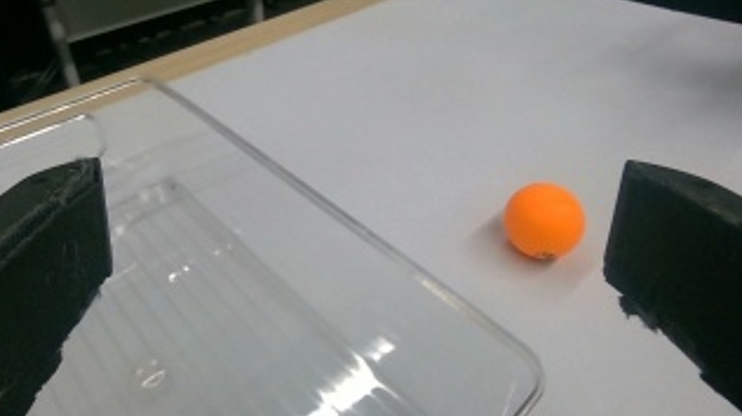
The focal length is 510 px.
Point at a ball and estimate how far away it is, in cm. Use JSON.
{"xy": [545, 219], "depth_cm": 26.0}
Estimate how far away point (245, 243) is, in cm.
29.8
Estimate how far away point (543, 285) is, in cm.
26.7
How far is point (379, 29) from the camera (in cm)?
54.8
